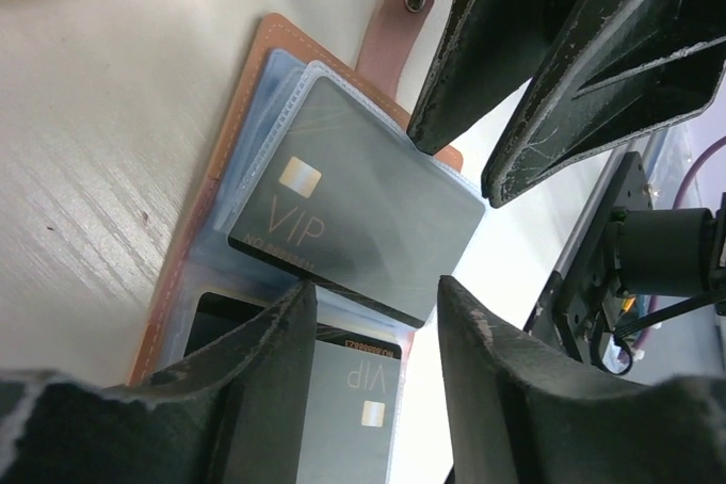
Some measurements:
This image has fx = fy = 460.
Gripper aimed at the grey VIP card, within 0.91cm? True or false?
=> False
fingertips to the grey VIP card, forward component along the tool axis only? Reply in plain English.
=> Approximately 1.8cm.
